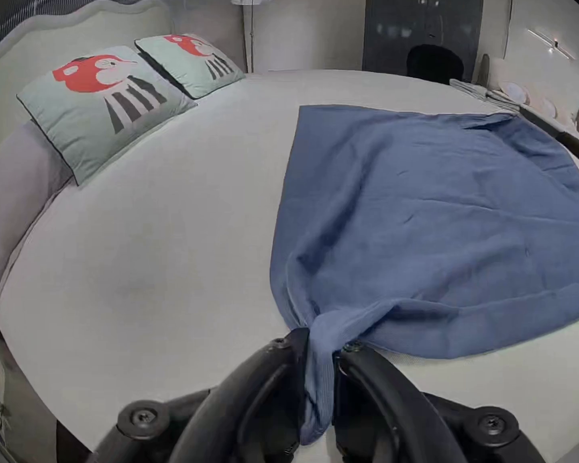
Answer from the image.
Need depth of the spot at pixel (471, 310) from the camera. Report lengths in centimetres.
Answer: Approximately 11.8 centimetres
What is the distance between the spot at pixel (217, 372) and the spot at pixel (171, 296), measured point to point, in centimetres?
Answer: Approximately 7.2 centimetres
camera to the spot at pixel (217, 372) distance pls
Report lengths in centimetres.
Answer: Approximately 12.4 centimetres
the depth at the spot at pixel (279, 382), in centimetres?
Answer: Approximately 6.9 centimetres
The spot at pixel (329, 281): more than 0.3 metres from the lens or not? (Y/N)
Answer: N
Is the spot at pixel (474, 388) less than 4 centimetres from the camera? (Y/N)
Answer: N
